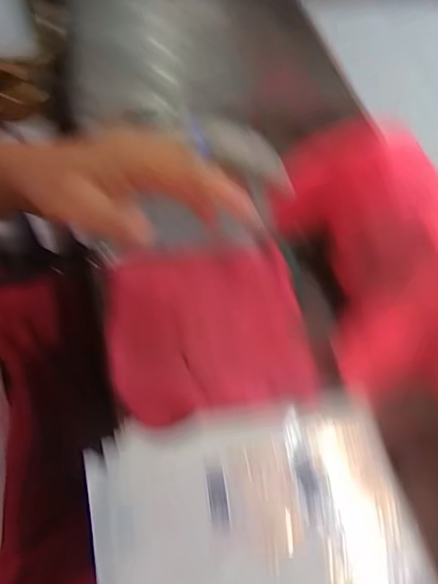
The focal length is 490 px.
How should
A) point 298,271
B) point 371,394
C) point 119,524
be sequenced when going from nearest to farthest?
point 119,524
point 371,394
point 298,271

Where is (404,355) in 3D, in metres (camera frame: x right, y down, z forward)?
(0.137, 0.048, 0.359)

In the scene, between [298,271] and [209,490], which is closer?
[209,490]

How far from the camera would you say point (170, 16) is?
2.765 feet

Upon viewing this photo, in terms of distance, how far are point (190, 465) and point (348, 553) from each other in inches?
5.32

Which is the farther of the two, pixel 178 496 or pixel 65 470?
pixel 65 470

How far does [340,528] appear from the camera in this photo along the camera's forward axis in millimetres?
358

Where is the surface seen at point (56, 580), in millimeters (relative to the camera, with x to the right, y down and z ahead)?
(-165, 294, 467)

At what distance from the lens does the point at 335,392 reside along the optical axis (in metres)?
0.401

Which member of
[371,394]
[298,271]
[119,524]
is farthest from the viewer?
[298,271]

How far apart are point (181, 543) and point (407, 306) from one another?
0.239 m

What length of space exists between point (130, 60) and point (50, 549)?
67.5cm

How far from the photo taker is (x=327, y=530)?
1.167ft

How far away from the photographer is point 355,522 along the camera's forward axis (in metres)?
0.360

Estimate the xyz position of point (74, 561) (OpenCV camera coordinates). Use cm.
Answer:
(-14.9, 27.8, 47.5)

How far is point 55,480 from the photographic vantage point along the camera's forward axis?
48.4cm

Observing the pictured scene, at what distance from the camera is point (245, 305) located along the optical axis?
1.345 feet

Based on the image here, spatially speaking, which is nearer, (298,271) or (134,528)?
(134,528)

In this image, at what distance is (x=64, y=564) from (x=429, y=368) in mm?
399

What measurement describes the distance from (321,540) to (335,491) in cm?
3.8

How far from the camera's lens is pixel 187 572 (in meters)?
0.334

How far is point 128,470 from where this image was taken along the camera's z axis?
1.165 feet

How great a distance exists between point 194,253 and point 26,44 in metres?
0.477
